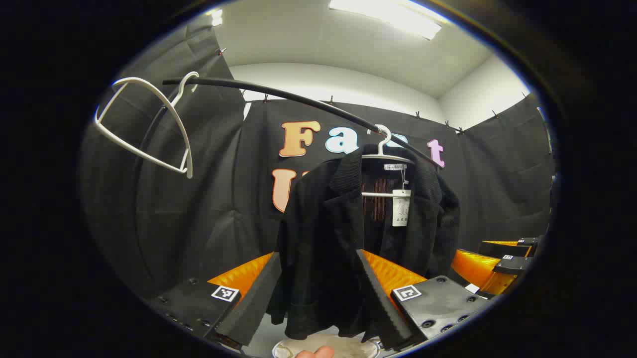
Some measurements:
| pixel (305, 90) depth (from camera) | 1.39 m |
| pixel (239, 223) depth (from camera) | 0.89 m |
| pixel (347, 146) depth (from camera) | 1.02 m |
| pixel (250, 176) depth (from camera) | 1.01 m |
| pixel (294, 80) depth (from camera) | 1.40 m |
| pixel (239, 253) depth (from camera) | 0.81 m |
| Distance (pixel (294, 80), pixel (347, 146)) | 1.16 m |
